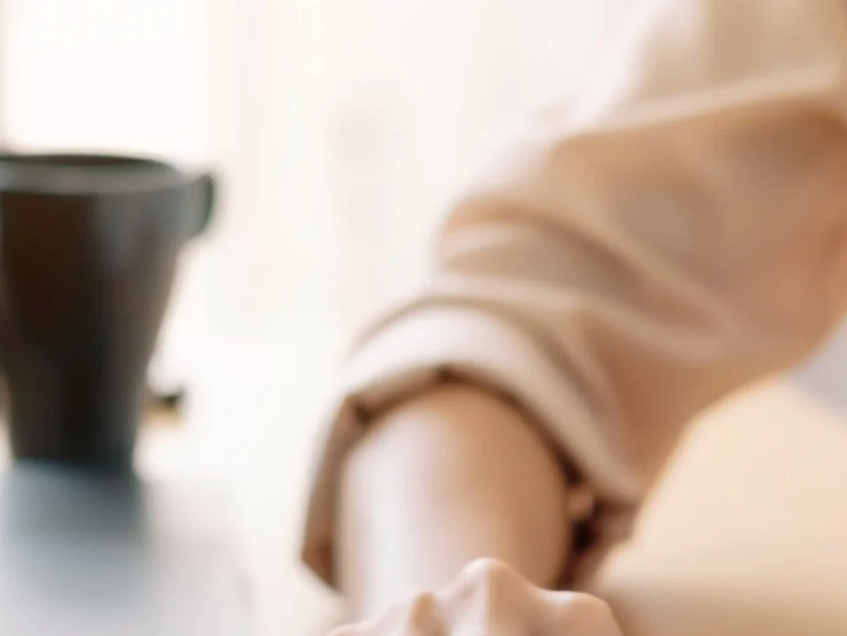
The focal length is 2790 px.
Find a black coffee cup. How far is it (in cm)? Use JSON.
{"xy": [78, 288], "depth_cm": 97.3}
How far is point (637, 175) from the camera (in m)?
0.914
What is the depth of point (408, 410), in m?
0.855
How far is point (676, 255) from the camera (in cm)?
92.7
